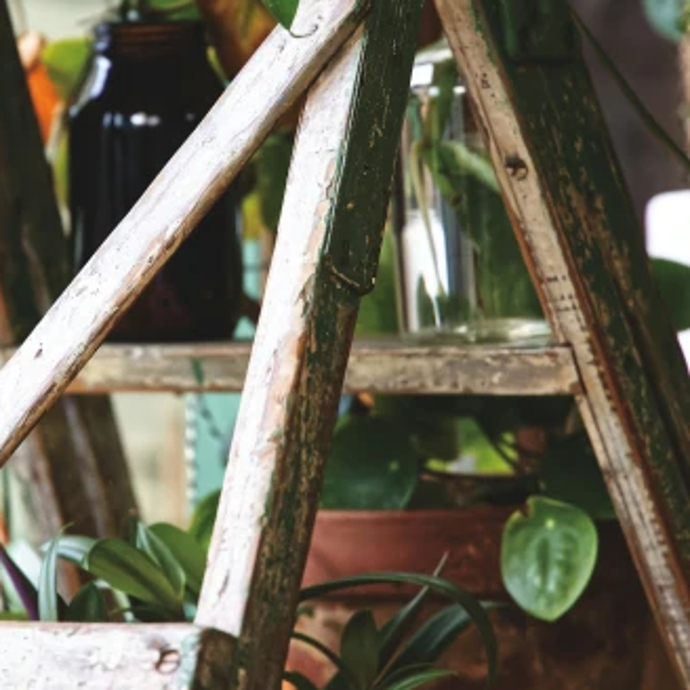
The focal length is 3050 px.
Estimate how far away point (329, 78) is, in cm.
155.7
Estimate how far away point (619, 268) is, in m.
1.716
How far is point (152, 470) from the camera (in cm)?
265.9
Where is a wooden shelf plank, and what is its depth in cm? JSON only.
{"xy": [360, 369], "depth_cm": 181.7}
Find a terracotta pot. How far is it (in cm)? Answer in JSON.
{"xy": [539, 661], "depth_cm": 187.0}
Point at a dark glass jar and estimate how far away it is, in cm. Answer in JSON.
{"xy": [129, 160], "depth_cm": 202.6}
